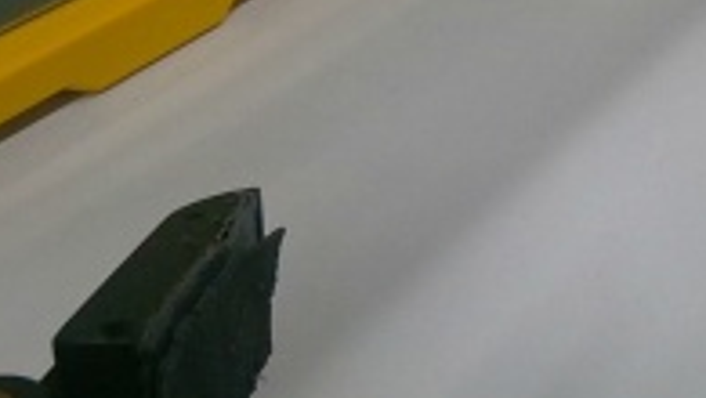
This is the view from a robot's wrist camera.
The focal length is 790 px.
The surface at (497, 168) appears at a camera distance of 23.4 cm.
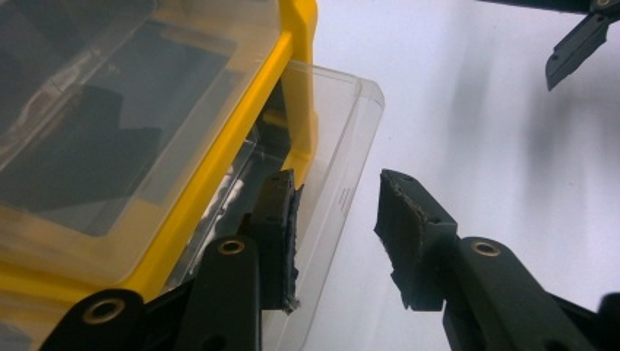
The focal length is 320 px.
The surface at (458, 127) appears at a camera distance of 26.2 cm.
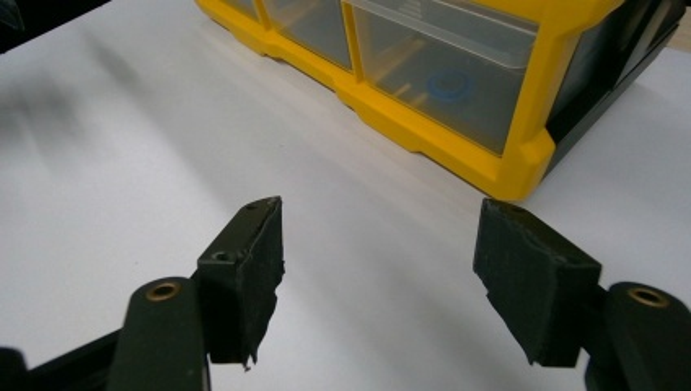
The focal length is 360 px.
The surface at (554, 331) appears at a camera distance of 7.1 cm.
